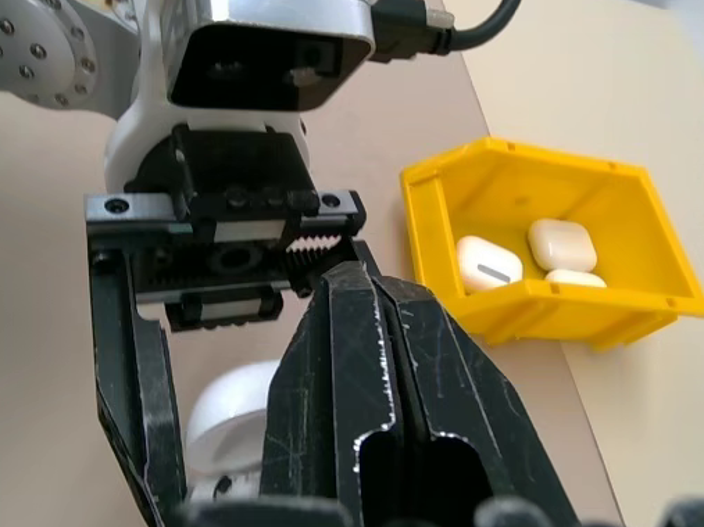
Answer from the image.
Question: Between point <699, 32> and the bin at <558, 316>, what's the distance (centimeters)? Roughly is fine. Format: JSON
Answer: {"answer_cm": 65}

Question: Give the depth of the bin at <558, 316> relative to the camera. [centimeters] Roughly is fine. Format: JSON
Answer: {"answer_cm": 33}

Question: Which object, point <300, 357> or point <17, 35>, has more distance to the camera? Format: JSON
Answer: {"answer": "point <17, 35>"}

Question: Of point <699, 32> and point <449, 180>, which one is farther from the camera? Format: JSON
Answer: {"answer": "point <699, 32>"}

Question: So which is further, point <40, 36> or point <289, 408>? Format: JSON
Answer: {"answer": "point <40, 36>"}

